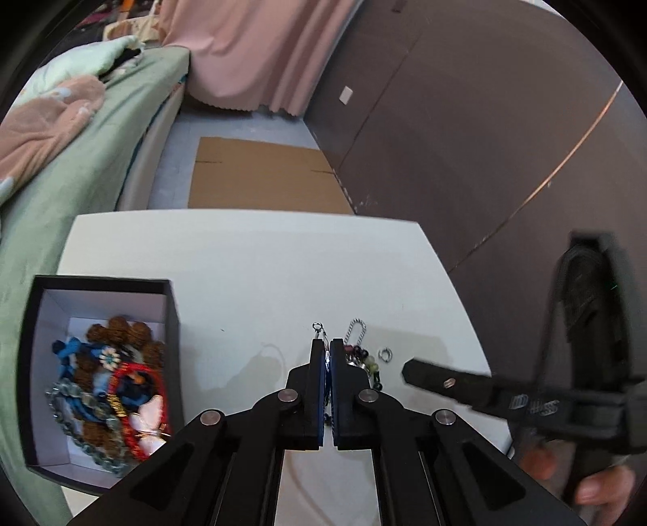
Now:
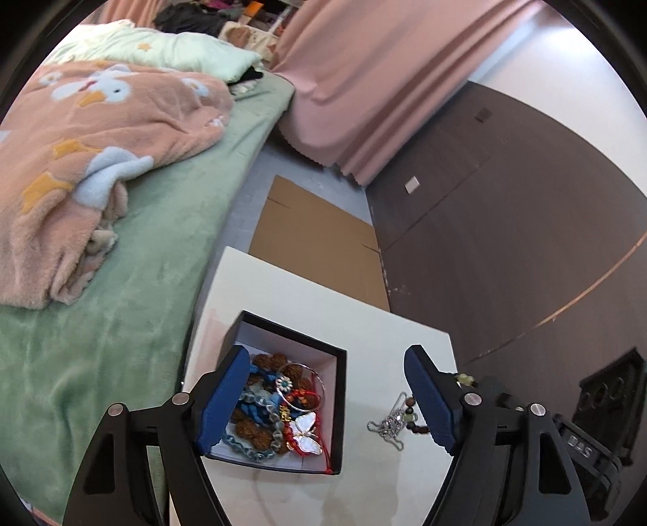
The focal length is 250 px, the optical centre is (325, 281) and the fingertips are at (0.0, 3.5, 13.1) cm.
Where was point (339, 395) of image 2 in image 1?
[172, 357]
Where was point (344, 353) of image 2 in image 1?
[167, 285]
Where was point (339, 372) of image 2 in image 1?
[168, 317]
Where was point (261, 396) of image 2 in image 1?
[75, 384]
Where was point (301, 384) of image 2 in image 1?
[148, 352]
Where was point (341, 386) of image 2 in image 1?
[172, 340]
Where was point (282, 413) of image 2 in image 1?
[112, 405]
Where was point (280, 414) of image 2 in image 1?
[109, 407]
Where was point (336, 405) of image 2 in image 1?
[166, 378]
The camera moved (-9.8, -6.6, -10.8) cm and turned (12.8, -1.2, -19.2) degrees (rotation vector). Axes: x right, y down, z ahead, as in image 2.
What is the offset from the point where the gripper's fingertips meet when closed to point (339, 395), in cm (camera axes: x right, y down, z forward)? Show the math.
In image 1: (172, 357)
Lens distortion: too large to triangulate
Depth ≈ 19.7 cm
Right of the camera ≈ 1.2 cm
Down from the camera ≈ 9.7 cm
Offset = (right, down, depth) - fingertips = (1.2, 9.7, 19.7) - (0.0, 3.5, 13.1) = (1.2, 6.2, 6.6) cm
Between the fingers? no
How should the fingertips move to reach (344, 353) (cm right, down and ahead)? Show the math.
In image 1: (167, 285)
Lens distortion: too large to triangulate
Depth ≈ 22.0 cm
Right of the camera ≈ 1.8 cm
Down from the camera ≈ 6.6 cm
Offset = (right, down, depth) - fingertips = (1.8, 6.6, 22.0) - (0.0, 3.5, 13.1) = (1.8, 3.1, 8.9) cm
Between the fingers? no
